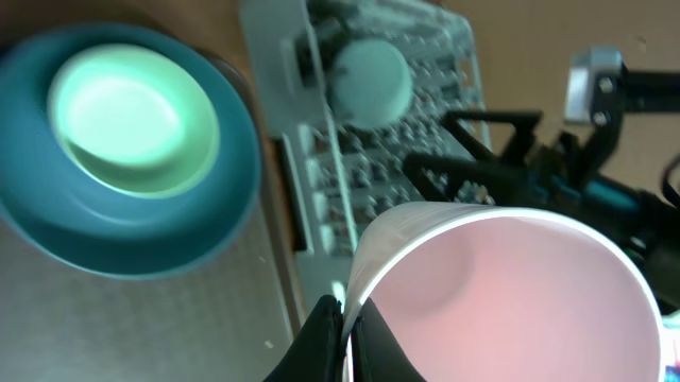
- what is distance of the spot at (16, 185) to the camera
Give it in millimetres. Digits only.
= 237
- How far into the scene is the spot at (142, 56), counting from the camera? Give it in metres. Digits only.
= 0.280
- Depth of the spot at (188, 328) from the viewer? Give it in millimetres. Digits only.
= 337
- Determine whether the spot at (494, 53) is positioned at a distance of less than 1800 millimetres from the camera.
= yes
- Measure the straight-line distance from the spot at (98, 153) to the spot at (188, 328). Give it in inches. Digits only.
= 7.2
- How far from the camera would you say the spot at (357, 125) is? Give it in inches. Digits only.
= 18.3
